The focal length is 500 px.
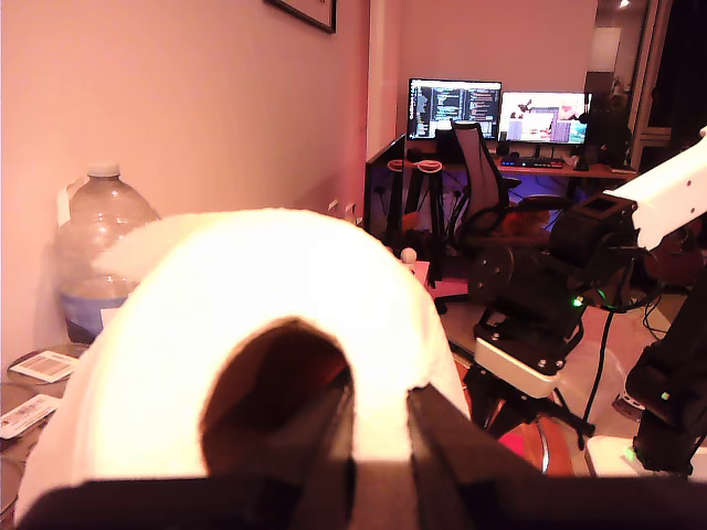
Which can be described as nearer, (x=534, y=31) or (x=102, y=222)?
(x=102, y=222)

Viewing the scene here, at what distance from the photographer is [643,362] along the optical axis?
596 mm

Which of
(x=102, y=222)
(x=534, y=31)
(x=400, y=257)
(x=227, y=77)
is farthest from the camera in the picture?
(x=534, y=31)

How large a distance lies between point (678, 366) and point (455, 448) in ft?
1.912

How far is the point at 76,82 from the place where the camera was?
0.679m

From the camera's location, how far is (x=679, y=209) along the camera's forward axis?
0.481 m

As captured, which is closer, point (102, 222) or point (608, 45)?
point (102, 222)

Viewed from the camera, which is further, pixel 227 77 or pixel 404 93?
pixel 404 93

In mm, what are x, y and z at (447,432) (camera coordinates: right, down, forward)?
(16, 30, 94)

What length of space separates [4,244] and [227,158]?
0.565 metres

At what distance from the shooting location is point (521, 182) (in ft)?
8.231

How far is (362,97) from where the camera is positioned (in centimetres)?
219.6

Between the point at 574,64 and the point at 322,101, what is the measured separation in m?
1.615

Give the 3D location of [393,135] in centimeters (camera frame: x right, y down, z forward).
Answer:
(16.9, -70.1, 257.8)

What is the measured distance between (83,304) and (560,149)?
8.427ft

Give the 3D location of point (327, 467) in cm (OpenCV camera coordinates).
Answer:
(-0.6, 3.6, 9.1)

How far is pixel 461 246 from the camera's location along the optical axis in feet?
7.493

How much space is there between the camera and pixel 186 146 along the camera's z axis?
95.1cm

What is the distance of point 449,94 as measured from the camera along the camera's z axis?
2.616 m

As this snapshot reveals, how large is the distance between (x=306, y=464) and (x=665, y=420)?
0.612m

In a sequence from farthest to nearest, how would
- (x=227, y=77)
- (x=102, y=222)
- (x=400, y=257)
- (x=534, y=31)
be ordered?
(x=534, y=31) > (x=400, y=257) > (x=227, y=77) > (x=102, y=222)

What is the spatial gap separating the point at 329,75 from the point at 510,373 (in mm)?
1548

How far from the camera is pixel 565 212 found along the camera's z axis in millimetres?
498
